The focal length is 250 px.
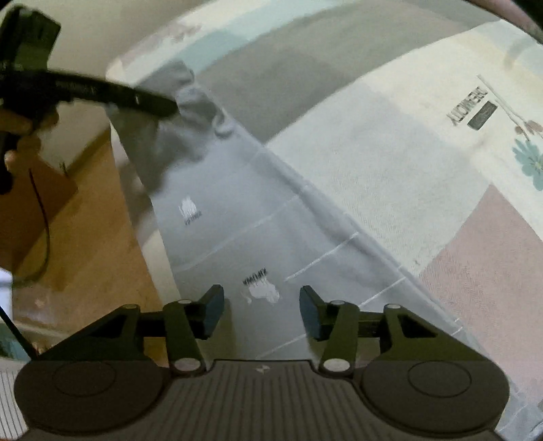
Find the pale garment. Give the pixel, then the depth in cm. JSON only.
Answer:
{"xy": [238, 217], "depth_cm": 20.3}

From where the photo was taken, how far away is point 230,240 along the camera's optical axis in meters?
0.197

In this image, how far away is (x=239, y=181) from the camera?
0.218 metres

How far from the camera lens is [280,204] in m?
0.197

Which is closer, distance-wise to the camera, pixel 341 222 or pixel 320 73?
pixel 341 222

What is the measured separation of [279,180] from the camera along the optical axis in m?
0.207

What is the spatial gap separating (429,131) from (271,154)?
0.508 feet

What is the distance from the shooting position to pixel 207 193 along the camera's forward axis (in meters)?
0.222

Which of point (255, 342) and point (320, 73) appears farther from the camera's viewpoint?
point (320, 73)

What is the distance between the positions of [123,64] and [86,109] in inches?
30.03

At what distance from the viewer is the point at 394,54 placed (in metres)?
0.237

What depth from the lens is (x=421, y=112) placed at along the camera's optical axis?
19.4 cm

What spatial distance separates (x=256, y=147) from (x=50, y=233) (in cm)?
165.4

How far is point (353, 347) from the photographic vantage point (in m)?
0.065

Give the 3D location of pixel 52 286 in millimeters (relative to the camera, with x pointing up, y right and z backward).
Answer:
(-305, -1179, -1009)

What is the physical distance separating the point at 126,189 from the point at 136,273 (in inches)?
25.77

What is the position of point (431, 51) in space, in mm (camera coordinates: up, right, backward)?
(251, 235, -222)

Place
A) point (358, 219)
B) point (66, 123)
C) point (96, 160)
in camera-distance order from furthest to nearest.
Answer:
point (96, 160) → point (66, 123) → point (358, 219)
